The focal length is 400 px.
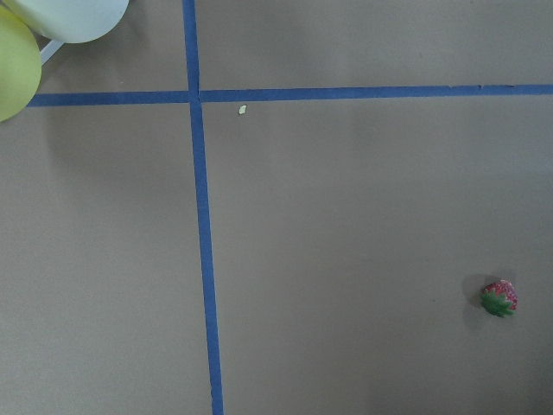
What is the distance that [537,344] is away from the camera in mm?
412

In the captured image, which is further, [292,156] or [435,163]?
[435,163]

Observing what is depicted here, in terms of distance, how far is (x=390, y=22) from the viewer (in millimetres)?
360

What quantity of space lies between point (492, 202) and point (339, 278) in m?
0.170

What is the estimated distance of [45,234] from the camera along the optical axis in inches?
12.72

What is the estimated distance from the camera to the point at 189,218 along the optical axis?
34.2 cm

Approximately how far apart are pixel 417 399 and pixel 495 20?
1.218 ft

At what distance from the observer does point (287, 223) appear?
0.357 m

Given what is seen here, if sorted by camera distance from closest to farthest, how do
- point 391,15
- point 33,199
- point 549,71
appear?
point 33,199
point 391,15
point 549,71

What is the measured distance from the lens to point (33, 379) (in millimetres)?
330

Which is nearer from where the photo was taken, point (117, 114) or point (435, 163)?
point (117, 114)

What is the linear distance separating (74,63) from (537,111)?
423 millimetres

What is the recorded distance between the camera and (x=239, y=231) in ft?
1.149

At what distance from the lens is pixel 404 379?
38.8 cm

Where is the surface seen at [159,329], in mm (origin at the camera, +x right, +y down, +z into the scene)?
(-101, 103, 344)

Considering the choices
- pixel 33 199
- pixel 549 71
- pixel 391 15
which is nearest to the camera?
pixel 33 199

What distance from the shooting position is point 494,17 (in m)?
0.377

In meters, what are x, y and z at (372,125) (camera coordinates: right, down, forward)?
(0.087, -0.076, 0.364)

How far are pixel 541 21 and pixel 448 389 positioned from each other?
0.371 metres

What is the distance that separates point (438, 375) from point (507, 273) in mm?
122

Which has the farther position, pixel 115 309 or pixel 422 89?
pixel 422 89

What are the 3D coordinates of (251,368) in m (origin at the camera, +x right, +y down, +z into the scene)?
(-0.023, 0.143, 0.361)

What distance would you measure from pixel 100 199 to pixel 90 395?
16.6 cm
